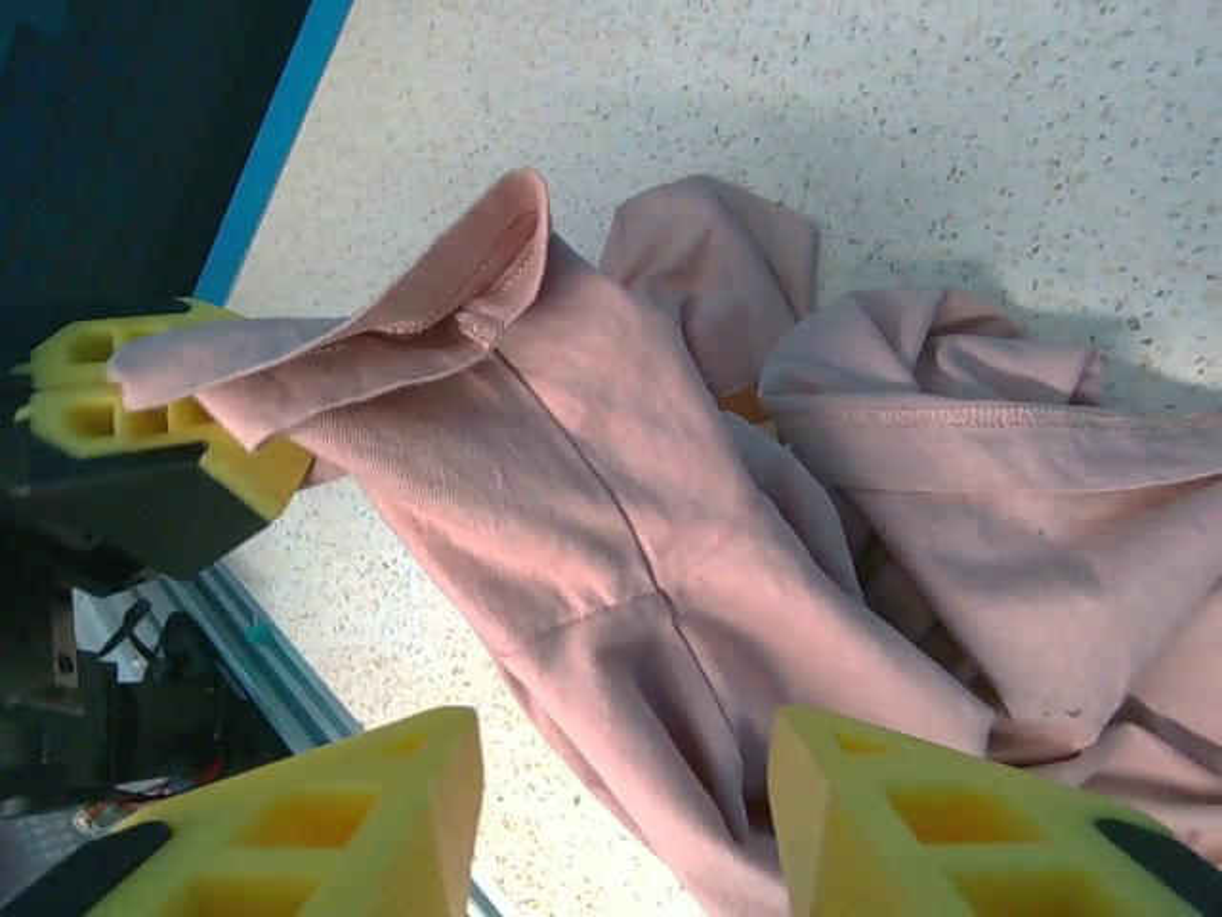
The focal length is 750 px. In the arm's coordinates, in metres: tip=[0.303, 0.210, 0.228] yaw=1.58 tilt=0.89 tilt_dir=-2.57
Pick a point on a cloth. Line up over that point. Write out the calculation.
Cloth: pixel (961, 554)
Where the gripper would land: (890, 700)
Gap right in the picture: about 0.017 m
Gap up in the picture: about 0.041 m
Picture right, in the arm's axes = (cos(yaw), sin(yaw)) = (cos(1.58), sin(1.58)) = (-0.009, 1.000)
Picture up, in the arm's axes = (-sin(yaw), cos(yaw)) = (-1.000, -0.009)
Move = gap right * picture right + gap up * picture up = 0.017 * (-0.009, 1.000) + 0.041 * (-1.000, -0.009) = (-0.041, 0.017) m
Target = tip + move = (0.303, 0.210) + (-0.041, 0.017) = (0.262, 0.227) m
Length of the move = sqrt((-0.041)^2 + 0.017^2) = 0.044 m
Already lined up (within 0.02 m)? 0.044 >= 0.02, so no
